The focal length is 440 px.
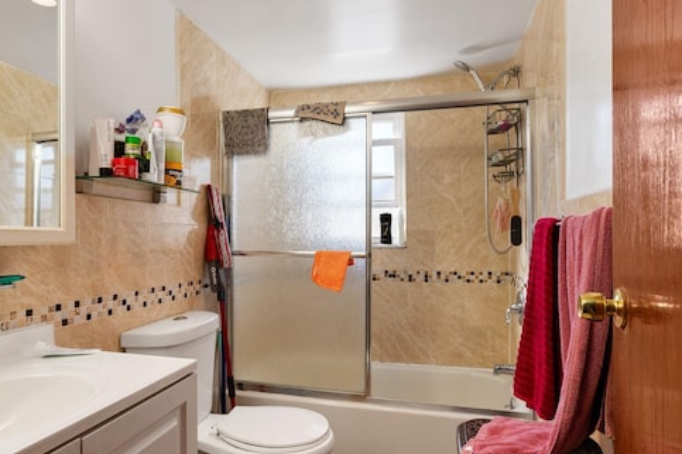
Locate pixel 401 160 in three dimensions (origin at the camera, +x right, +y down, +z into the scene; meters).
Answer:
(0.39, -0.44, 3.03)

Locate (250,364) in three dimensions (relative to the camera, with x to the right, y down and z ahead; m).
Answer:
(-0.51, 0.77, 2.42)

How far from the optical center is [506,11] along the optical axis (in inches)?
88.5

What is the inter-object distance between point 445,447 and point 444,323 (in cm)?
97

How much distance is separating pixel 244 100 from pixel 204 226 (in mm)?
979

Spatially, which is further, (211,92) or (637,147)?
(211,92)

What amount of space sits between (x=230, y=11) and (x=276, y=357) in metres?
1.77

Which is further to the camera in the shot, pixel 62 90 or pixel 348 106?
pixel 348 106

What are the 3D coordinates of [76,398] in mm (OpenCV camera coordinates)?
(-628, 408, 988)

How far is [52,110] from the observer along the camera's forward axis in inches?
49.3

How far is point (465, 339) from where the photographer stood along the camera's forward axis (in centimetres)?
291

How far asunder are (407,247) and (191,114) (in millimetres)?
1600

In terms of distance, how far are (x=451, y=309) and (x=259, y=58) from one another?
6.47 feet

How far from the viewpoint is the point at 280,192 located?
95.1 inches

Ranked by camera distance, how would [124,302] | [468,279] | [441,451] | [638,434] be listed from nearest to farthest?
[638,434] → [124,302] → [441,451] → [468,279]

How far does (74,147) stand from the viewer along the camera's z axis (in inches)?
52.2

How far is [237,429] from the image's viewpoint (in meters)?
1.61

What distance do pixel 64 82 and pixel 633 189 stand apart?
1.43 m

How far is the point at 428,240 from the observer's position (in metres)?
2.98

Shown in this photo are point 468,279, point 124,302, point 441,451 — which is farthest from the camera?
point 468,279

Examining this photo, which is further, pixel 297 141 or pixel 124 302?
pixel 297 141

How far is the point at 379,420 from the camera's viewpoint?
216 cm

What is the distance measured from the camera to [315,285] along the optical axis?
2.36 meters
